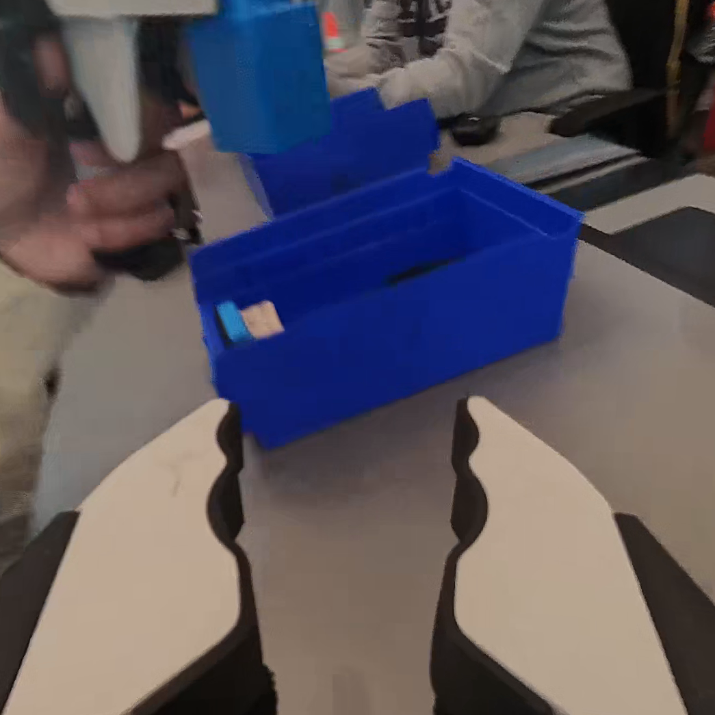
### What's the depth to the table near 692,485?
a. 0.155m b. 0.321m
b. 0.321m

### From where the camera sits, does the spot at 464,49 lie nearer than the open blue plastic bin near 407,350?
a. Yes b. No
b. No

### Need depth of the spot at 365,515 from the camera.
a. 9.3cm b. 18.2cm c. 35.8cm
c. 35.8cm

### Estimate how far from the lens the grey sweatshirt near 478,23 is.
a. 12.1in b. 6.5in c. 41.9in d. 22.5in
c. 41.9in

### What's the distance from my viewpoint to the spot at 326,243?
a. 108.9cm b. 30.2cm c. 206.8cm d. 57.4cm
d. 57.4cm

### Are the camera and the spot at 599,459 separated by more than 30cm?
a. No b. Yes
b. Yes

